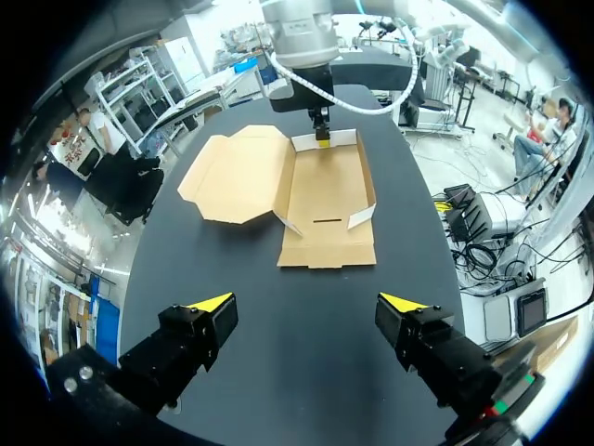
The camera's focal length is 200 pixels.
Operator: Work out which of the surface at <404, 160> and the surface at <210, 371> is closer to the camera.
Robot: The surface at <210, 371> is nearer.
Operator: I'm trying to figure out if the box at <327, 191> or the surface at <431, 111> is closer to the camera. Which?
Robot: The box at <327, 191> sits closer.
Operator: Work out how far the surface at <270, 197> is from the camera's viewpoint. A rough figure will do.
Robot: The surface at <270, 197> sits about 30cm away.
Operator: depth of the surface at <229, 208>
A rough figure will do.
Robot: Depth: 28cm.
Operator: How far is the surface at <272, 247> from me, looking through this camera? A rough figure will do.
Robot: Somewhere near 31cm.
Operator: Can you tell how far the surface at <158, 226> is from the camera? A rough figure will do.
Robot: The depth is 41cm.
